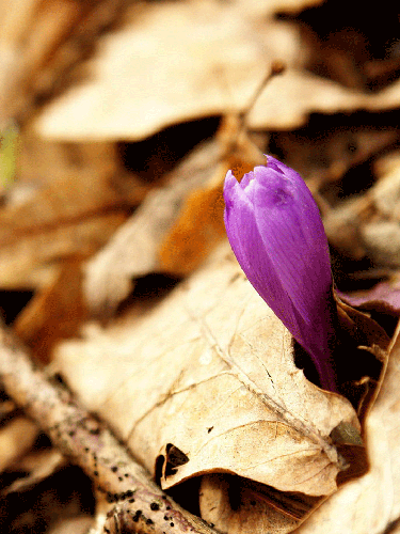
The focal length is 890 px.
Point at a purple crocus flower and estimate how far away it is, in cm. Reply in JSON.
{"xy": [284, 254], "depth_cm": 17.7}
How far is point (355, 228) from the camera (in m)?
0.244
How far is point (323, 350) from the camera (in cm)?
19.0
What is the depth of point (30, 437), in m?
0.245
